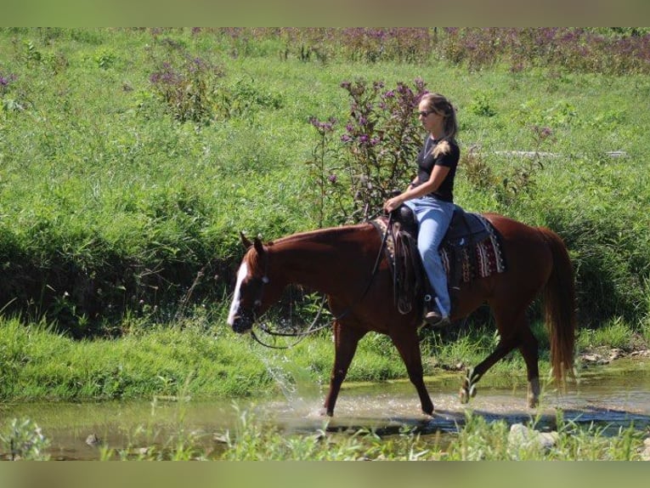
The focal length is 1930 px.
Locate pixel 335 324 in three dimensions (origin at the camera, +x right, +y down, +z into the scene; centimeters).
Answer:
(9, 69, 1645)

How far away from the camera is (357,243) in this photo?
52.4 feet

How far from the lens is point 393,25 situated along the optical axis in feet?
23.0

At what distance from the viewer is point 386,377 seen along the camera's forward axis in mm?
19578

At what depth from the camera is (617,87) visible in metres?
42.7

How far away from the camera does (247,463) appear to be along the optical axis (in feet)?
20.4

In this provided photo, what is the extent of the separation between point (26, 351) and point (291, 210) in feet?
19.3

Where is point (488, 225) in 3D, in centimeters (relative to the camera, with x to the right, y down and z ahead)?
(144, -16, 1705)

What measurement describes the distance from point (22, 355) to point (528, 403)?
4.58 m

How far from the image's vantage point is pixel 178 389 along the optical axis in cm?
1741

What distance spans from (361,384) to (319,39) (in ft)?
83.5

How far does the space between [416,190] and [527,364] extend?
9.85 feet

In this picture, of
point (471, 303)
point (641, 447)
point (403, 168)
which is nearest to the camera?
point (641, 447)

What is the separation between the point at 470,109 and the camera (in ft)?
118

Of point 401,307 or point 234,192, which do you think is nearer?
point 401,307

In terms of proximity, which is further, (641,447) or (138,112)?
(138,112)

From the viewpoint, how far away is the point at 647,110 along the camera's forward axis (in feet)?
126

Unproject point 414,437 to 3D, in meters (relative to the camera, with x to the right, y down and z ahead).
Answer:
(0.70, 1.53, 15.21)

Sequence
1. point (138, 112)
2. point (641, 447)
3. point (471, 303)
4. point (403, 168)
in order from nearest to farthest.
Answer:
point (641, 447)
point (471, 303)
point (403, 168)
point (138, 112)

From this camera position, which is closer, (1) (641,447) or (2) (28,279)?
(1) (641,447)

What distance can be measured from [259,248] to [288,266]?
52 cm

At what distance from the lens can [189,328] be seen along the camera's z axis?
63.3 feet

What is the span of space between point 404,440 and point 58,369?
3.72 m
